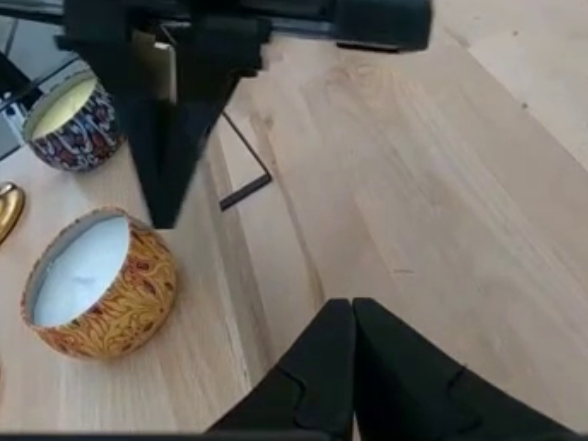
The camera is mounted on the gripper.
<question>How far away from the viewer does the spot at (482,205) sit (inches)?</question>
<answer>14.6 inches</answer>
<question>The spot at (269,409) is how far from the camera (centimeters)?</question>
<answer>6.2 centimeters</answer>
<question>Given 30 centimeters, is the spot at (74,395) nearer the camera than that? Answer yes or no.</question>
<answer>yes</answer>
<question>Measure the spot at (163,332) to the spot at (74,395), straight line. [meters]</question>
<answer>0.048 meters</answer>
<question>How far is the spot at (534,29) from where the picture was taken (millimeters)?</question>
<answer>445 millimeters</answer>
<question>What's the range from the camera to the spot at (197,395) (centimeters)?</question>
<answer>20.1 centimeters</answer>
